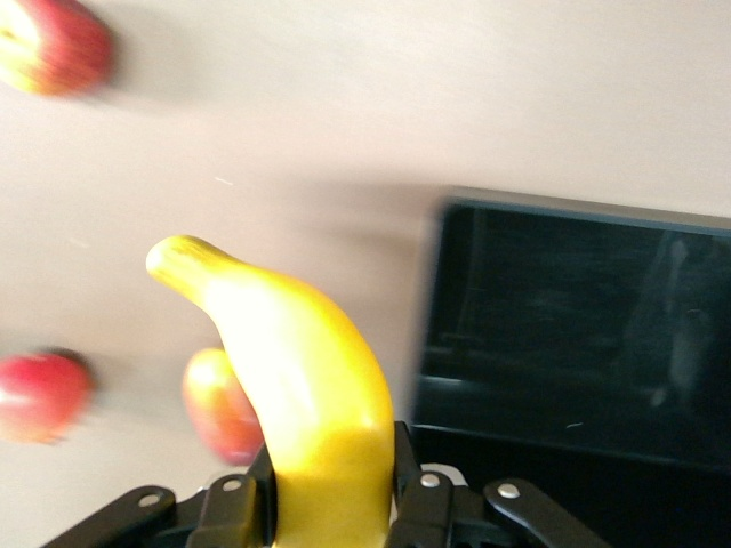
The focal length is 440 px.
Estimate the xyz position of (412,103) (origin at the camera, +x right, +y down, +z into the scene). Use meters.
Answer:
(0.031, -0.123, 0.310)

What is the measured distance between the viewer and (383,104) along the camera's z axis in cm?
31.2

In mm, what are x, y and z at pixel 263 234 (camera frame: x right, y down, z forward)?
(-85, -36, 357)

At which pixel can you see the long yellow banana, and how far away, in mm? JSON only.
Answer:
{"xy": [287, 365], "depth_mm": 120}

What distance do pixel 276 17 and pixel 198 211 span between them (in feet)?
0.510

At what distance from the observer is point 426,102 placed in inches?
12.15

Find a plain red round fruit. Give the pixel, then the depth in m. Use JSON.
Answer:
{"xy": [40, 394], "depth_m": 0.378}

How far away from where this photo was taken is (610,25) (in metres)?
0.281

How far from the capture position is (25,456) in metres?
0.479

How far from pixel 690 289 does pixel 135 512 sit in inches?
15.04

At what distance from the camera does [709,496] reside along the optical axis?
1.235 feet

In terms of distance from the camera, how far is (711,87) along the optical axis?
0.942 feet

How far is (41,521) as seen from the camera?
0.516m

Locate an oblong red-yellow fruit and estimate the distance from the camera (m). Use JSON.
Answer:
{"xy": [223, 407], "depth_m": 0.367}

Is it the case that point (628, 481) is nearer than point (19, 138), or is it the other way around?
point (19, 138)

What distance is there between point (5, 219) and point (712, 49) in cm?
54.7

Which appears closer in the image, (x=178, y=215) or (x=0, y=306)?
(x=178, y=215)

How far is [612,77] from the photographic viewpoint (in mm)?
291

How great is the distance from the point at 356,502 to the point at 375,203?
249 mm

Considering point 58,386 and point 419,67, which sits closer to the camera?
point 419,67
